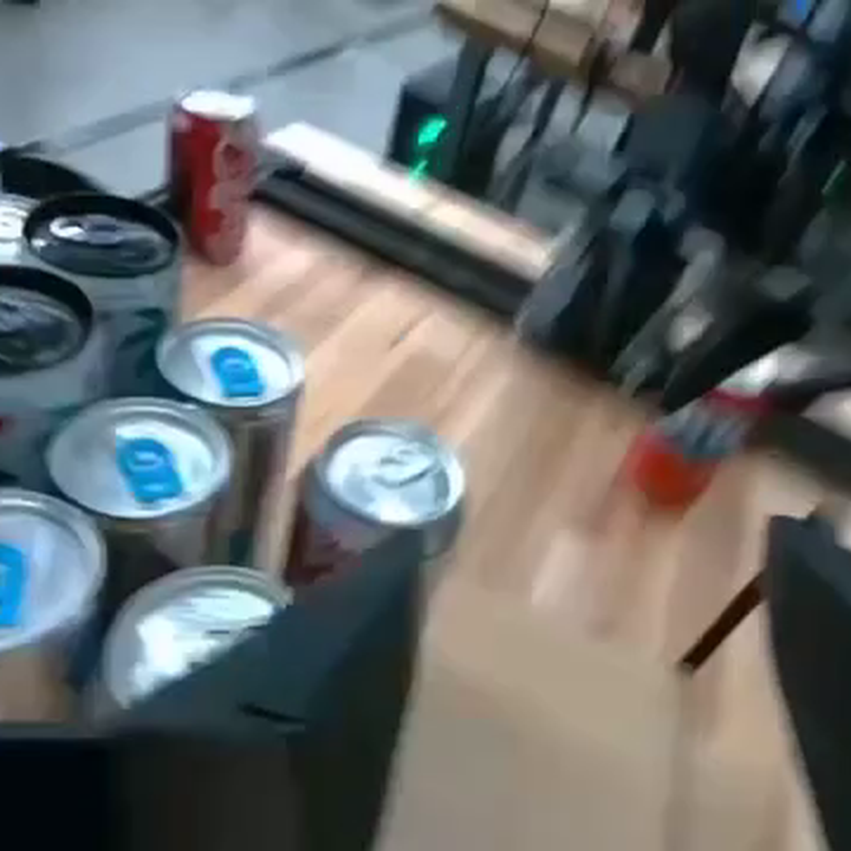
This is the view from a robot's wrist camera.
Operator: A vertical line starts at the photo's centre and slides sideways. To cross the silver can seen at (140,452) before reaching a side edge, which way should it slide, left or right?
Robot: left
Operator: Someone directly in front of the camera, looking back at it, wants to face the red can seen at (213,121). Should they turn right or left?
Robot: right
